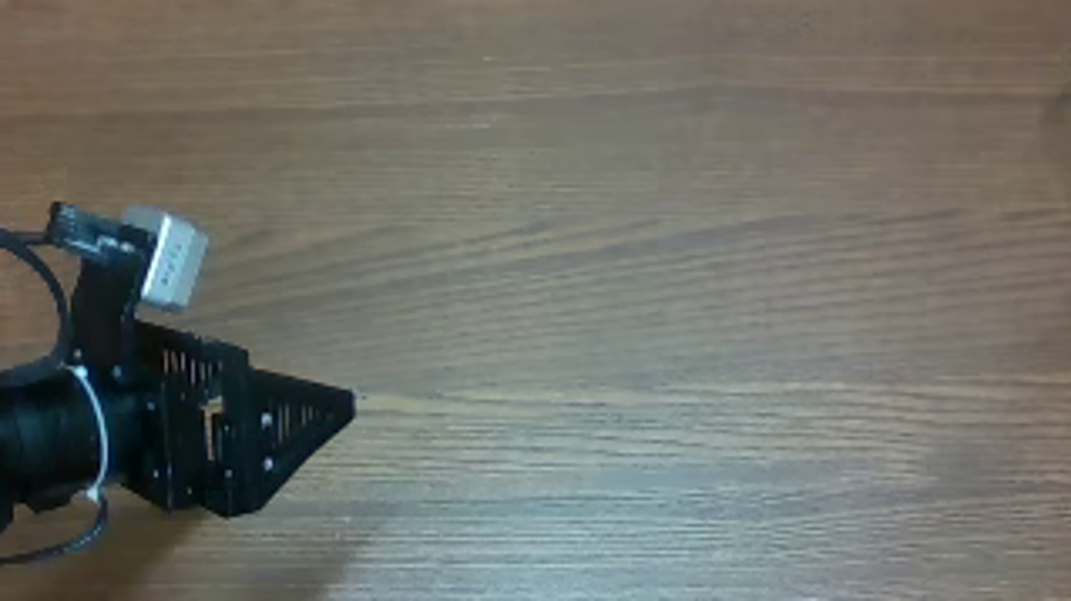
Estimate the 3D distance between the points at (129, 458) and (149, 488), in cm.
1.7
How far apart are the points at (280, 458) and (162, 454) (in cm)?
5.5
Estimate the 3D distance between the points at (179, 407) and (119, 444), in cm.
3.5
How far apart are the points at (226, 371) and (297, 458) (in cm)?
5.8
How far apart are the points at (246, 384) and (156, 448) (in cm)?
5.2
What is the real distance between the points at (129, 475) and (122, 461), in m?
0.012
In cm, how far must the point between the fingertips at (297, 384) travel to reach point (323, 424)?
5.7
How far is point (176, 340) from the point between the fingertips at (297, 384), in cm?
6.6
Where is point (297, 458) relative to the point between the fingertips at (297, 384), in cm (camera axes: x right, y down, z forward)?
0.6, 3.6, -6.2
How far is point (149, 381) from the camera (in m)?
0.669
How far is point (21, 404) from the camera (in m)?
0.657
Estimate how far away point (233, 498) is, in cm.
67.2
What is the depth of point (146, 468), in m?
0.690
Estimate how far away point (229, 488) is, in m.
0.673
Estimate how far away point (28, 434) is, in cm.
65.4
